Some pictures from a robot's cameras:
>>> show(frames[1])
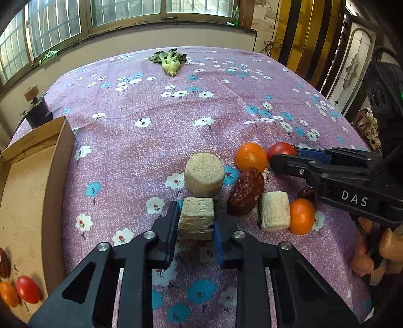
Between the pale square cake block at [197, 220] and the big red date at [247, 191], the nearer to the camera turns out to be the pale square cake block.
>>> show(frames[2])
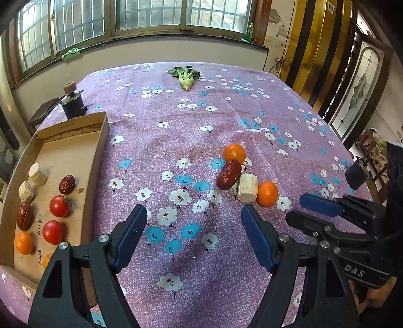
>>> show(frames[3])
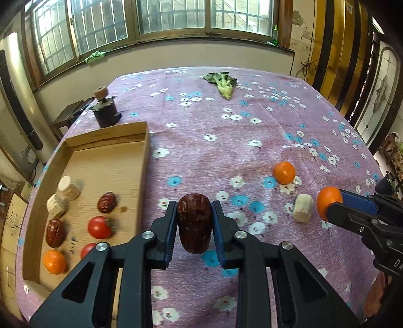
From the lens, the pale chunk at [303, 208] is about 0.155 m away.
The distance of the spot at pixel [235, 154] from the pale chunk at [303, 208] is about 0.135 m.
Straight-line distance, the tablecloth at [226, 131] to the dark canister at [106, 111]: 0.262 m.
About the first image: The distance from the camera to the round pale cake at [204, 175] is 0.120 m.
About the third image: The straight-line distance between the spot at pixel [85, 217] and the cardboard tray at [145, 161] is 0.125 m.
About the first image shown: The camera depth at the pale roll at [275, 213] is 0.107 m.
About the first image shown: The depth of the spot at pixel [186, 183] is 0.132 m.
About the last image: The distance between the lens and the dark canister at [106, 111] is 0.288 m.
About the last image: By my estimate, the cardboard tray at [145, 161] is 0.210 m from the camera.
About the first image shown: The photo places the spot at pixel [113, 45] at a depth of 0.770 m.
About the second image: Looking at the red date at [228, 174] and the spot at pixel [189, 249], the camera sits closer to the spot at pixel [189, 249].
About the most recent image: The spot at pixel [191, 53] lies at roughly 0.997 m from the camera.
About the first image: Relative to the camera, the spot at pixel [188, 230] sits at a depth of 0.096 m.
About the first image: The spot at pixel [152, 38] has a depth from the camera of 0.827 m.
